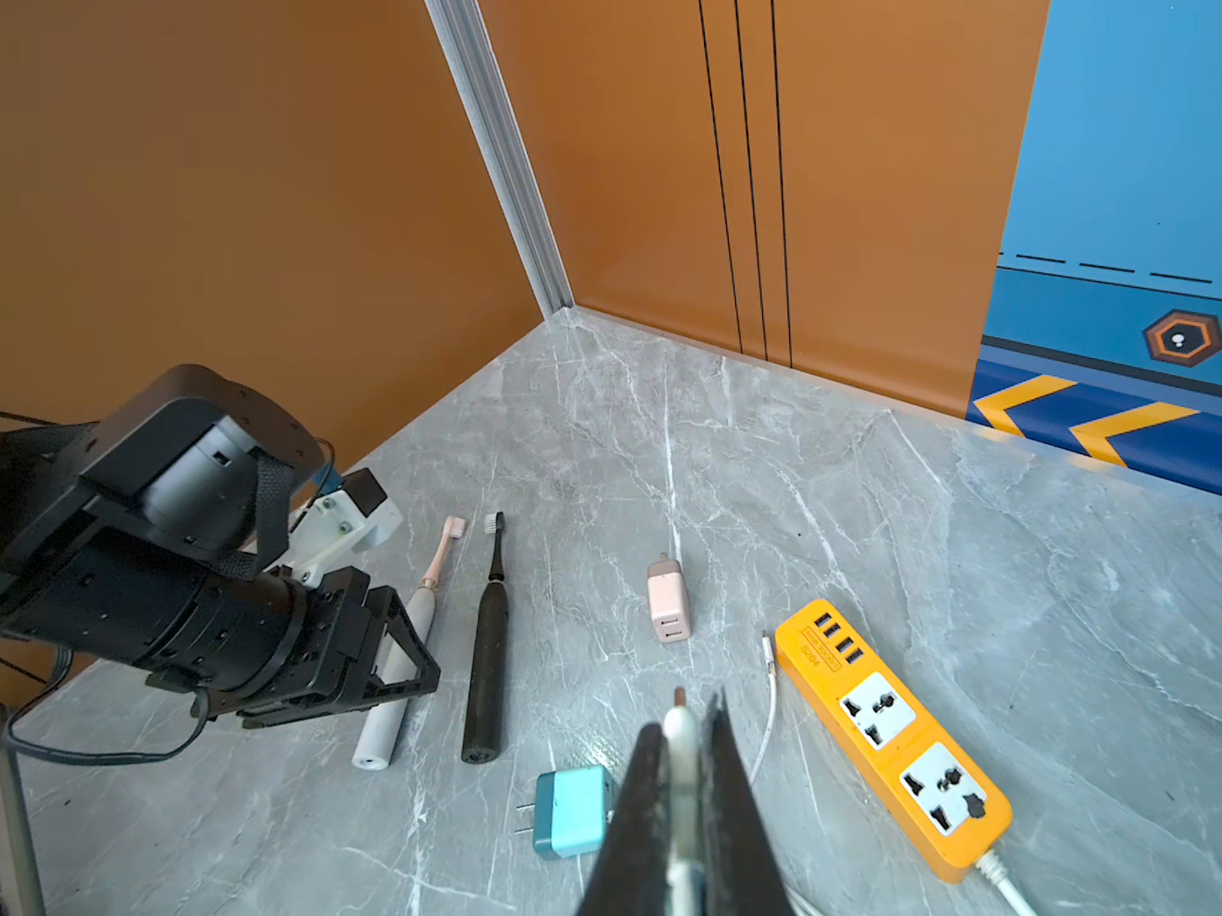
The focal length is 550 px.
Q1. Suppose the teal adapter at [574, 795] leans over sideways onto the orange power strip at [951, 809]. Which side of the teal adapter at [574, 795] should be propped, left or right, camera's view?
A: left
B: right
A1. B

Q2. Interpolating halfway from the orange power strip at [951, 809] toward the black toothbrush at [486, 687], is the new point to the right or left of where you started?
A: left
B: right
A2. A

